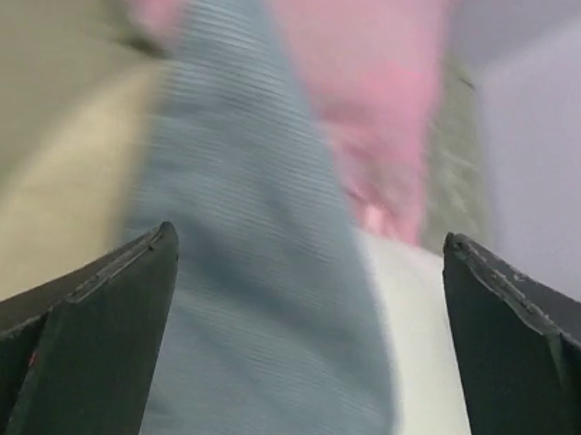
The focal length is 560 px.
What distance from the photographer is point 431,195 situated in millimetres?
831

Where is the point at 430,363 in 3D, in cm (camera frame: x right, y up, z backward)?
(11.3, -11.7, -44.5)

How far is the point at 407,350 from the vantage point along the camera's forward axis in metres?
0.428

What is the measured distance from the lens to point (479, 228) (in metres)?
0.890

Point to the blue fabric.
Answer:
(257,301)

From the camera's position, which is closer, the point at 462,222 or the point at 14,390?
the point at 14,390

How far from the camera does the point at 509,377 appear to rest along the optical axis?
0.313 feet

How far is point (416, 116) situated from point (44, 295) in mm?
643

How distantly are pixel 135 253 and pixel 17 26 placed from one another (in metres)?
0.232

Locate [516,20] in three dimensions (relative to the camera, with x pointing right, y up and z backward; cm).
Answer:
(39.9, 34.7, -92.4)

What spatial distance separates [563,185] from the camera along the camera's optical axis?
834mm

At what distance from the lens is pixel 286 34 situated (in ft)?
1.769

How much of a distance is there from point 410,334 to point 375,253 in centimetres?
7.2

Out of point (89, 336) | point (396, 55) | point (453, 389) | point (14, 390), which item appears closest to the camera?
point (14, 390)

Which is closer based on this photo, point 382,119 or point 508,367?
point 508,367

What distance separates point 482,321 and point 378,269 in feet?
1.134

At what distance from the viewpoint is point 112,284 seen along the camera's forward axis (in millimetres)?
111

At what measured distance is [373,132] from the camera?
0.646 metres
